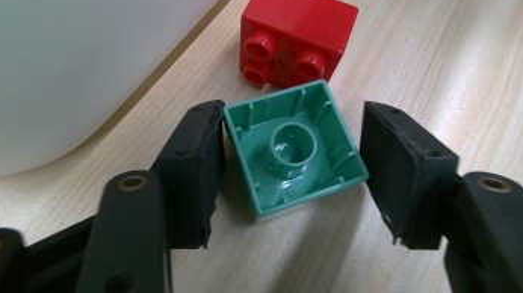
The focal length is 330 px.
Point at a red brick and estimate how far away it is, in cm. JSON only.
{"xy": [301, 29], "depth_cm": 9.5}
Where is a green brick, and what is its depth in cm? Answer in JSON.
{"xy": [293, 150], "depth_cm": 9.5}
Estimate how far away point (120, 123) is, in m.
0.11
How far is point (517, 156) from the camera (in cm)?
11.9
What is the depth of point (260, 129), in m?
0.10
